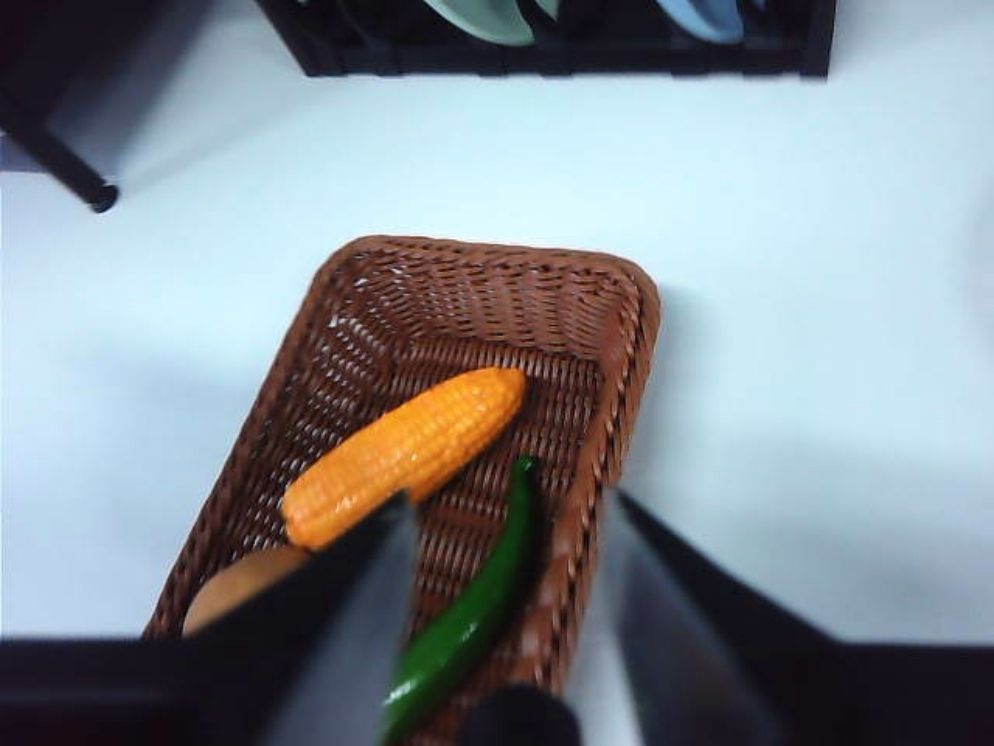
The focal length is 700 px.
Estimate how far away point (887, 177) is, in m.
0.39
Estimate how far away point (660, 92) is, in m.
0.47
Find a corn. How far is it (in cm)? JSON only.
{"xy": [407, 451], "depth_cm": 33.0}
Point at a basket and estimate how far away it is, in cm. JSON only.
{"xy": [468, 297], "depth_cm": 38.4}
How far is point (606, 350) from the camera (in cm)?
34.6
